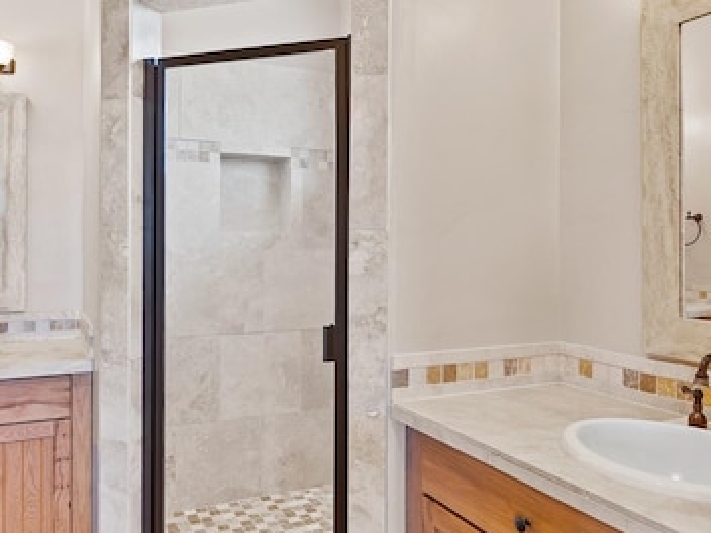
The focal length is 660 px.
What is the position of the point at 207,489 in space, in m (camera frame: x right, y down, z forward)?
(-0.56, 0.83, 2.48)

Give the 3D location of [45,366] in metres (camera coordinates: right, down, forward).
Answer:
(-1.16, 0.37, 2.43)

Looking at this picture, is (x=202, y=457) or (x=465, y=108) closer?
(x=465, y=108)

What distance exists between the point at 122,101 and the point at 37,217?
3.77ft

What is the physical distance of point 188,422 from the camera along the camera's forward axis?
2.40m

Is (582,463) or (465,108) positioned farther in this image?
(465,108)

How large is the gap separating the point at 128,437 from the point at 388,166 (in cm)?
120

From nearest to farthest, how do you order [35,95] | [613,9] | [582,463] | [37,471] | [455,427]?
[582,463] < [455,427] < [613,9] < [37,471] < [35,95]

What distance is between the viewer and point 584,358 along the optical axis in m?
2.07

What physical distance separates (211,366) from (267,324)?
0.86 ft

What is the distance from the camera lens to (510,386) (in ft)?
6.75

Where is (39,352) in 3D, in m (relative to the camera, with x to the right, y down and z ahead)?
(-1.29, 0.35, 2.67)

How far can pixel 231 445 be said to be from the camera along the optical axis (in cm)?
258

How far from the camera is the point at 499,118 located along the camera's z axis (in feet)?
6.63

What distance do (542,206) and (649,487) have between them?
107cm

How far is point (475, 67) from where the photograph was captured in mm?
1967

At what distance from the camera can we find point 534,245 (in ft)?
6.91

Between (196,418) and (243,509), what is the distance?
0.40 meters

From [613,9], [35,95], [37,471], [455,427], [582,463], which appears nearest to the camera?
[582,463]

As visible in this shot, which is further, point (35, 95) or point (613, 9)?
point (35, 95)

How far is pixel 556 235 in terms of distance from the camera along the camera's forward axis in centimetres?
215

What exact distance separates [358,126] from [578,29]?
80cm

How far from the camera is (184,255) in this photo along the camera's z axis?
7.45ft
